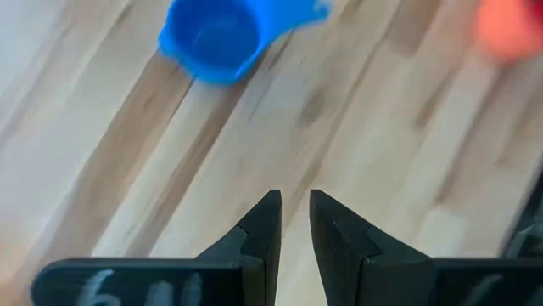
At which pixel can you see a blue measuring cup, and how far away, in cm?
(215, 38), 25.5 cm

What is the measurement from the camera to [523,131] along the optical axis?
0.300 meters

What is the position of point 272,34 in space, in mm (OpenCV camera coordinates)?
(0, -97, 220)

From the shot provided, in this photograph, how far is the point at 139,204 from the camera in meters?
0.245

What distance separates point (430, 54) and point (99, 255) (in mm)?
377

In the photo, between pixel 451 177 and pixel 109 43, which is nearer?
pixel 109 43

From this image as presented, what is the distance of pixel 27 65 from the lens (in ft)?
0.778

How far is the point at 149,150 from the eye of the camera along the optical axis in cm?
24.8

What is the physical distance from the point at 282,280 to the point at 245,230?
8.41 inches

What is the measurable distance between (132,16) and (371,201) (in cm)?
28.6

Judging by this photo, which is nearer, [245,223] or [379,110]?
[245,223]

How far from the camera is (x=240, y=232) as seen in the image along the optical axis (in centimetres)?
7.0

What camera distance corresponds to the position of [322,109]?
0.888 ft

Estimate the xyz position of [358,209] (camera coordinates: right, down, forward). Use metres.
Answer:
(0.084, 0.053, 0.271)

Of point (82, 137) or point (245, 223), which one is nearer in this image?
point (245, 223)

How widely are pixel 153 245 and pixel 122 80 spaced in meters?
0.151

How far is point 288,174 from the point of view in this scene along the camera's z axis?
0.865ft

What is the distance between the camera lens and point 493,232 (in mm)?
290
